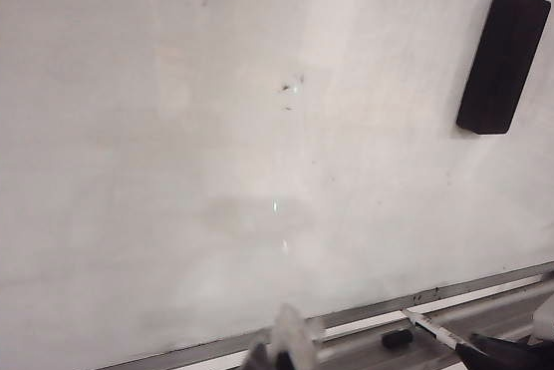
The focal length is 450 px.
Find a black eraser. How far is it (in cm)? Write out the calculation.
Pixel: (504, 61)
Opposite edges: (474, 55), (528, 72)
Size in pixels = sqrt((528 - 474)^2 + (72 - 55)^2) = 57 px
Physical size: about 5.5 cm
Distance from the camera = focal length * physical size / size in pixels = 450 * 5.5 / 57 = 43.4 cm
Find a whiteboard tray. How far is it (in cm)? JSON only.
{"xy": [364, 349], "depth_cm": 47.9}
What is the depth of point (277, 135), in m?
0.336
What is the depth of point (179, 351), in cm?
37.5
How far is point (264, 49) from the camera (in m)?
0.302
